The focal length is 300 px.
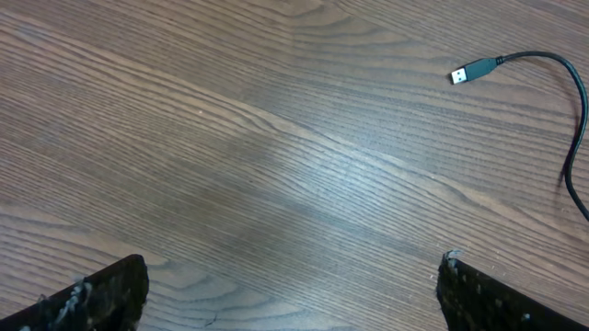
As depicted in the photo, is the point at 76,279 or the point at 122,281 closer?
the point at 122,281

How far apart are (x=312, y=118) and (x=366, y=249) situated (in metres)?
0.135

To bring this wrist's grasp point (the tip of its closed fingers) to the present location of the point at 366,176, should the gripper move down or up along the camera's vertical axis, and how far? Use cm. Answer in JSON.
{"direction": "up", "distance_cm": 2.4}

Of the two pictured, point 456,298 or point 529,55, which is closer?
point 456,298

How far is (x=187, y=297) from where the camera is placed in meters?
0.272

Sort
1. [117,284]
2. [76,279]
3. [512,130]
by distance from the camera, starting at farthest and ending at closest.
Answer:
[512,130]
[76,279]
[117,284]

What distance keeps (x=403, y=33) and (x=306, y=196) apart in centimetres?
19.0

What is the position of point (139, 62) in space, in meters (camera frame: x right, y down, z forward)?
(-0.148, -0.099, 0.282)

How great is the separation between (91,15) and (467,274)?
36.0cm

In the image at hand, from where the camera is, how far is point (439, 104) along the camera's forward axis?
0.969 ft

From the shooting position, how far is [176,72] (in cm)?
28.4

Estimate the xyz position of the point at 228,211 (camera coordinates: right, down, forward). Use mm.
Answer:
(-62, 43, 278)

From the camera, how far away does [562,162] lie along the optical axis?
298 mm

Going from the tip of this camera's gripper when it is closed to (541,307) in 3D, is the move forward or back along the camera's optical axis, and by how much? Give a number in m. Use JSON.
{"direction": "back", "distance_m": 0.033}

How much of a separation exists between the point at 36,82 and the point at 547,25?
508 millimetres

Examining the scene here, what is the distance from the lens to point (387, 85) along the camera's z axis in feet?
0.964

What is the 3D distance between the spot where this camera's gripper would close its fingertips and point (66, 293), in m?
0.058

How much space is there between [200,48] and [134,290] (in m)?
0.252

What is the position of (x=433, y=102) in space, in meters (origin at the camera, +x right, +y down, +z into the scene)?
(0.137, -0.063, 0.295)

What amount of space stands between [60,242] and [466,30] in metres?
0.441

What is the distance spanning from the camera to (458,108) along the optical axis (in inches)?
11.65

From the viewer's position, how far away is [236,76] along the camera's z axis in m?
0.286

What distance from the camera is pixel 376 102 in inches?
11.49

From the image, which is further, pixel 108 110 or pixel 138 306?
pixel 108 110

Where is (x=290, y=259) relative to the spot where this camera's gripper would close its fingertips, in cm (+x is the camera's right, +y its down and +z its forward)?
(-0.4, 5.3, 18.3)

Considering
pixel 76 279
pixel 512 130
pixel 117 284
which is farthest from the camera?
pixel 512 130

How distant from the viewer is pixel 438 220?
288 mm
